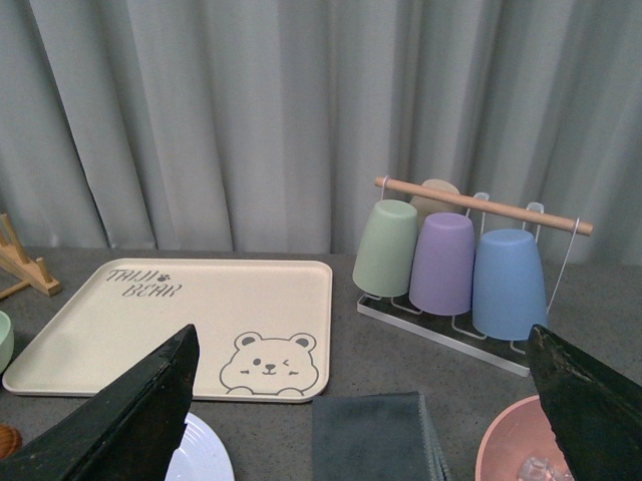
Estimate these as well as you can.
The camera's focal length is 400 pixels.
1. Give the two-axis move, ignoring depth, that centers the gripper on the pink bowl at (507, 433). A rough figure will do.
14 cm to the right and 22 cm down
2. Robot, how far forward along the tool axis is the grey cloth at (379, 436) from your fingertips? A rough figure will do.
roughly 17 cm
3. Estimate the gripper-frame move that brings the fingertips to the plate at (202, 460). A rough figure will do.
11 cm to the left, 27 cm down and 13 cm forward
4. In the direction the gripper is pointing, how far off is the pink bowl? A rough figure will do.
roughly 12 cm
5. Is the grey cloth on the gripper's right or left side?
right
6. To point directly at the grey cloth, which way does the arm need to shift in the wrist camera view, upward or downward?
down
